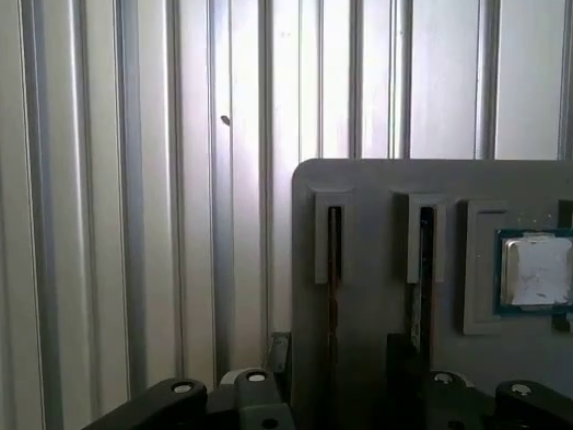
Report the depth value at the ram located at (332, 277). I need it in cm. It's 16.7 cm away.
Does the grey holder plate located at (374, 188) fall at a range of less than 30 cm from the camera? Yes
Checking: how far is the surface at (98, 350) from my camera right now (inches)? Depth: 7.9 in.
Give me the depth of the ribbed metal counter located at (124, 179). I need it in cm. I'd estimate 19.5 cm.
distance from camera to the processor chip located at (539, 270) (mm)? Looks like 175 mm.
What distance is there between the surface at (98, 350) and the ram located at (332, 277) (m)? Straight line: 0.116 m.
